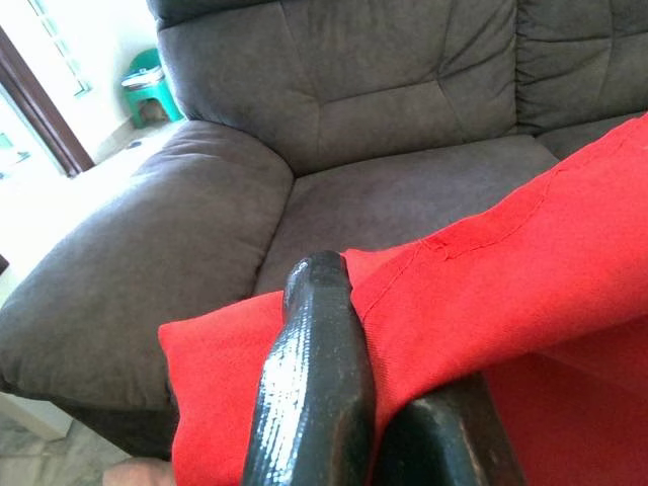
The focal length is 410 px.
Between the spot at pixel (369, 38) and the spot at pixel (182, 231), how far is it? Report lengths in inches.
Approximately 18.8 in
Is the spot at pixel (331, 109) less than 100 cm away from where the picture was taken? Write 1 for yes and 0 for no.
1
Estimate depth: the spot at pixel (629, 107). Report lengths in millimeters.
Approximately 708 mm
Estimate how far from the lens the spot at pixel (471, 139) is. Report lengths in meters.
Approximately 0.767 m
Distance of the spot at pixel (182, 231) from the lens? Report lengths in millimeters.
Approximately 534 mm
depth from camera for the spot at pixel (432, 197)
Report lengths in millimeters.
Approximately 619 mm
